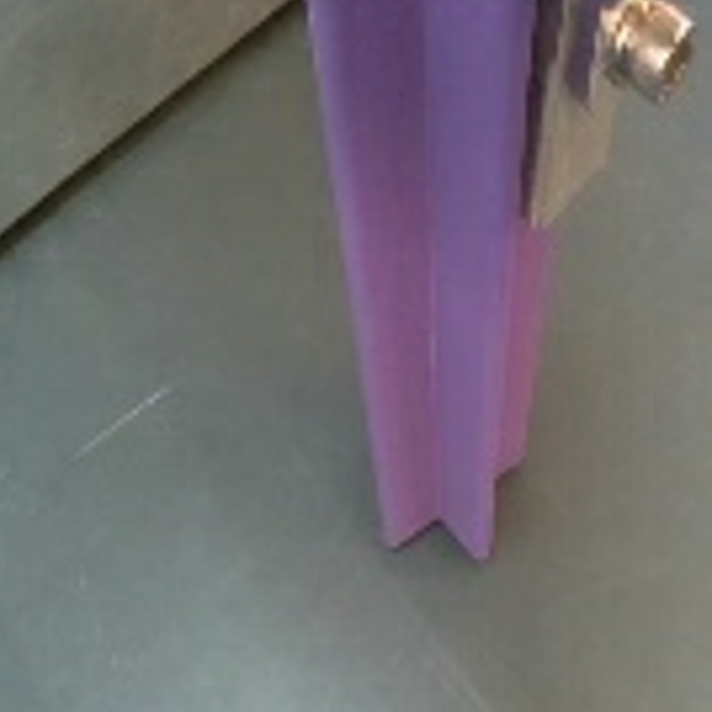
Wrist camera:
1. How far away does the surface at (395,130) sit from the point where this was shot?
0.129m
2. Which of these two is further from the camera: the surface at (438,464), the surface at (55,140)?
The surface at (55,140)
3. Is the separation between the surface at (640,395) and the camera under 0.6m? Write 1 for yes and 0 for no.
1
